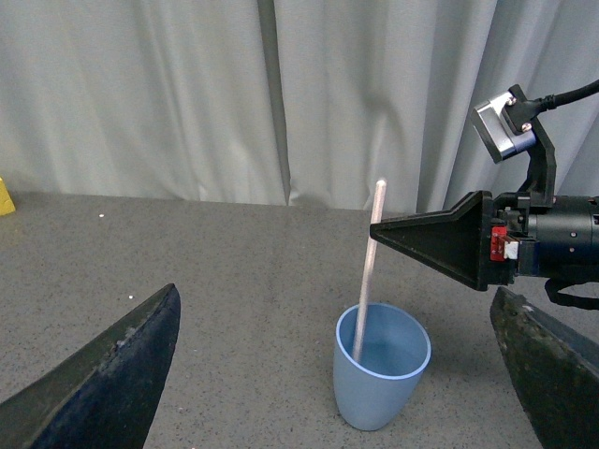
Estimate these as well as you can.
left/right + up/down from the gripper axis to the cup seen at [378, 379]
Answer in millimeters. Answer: right 50, down 174
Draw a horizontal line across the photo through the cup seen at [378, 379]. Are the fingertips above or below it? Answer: above
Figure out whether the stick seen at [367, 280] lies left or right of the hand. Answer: right
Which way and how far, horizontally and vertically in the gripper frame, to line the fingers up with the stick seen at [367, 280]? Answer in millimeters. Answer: right 46, down 124
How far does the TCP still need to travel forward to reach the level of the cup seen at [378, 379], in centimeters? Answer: 11.0
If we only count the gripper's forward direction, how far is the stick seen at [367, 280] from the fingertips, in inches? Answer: 6.6
